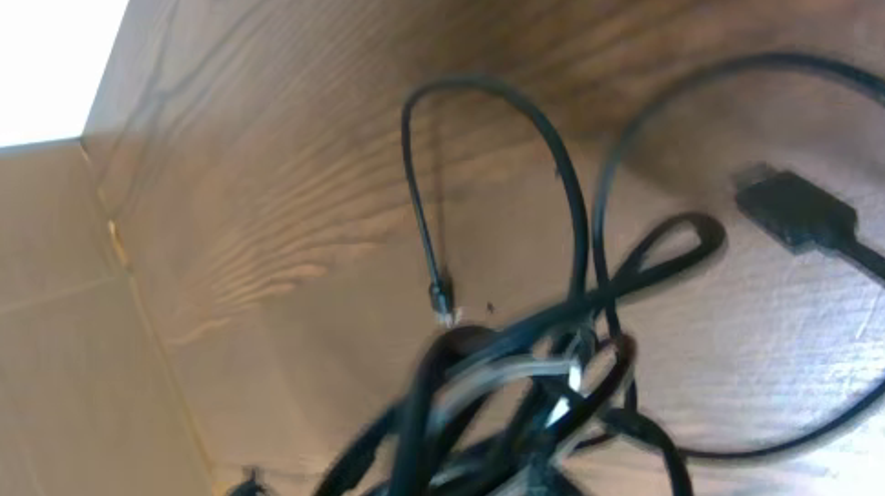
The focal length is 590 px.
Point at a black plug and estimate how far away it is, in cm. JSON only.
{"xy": [794, 210], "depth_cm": 22.7}
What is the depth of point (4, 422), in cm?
77.4
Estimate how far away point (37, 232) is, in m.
0.835
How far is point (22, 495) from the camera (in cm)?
77.1
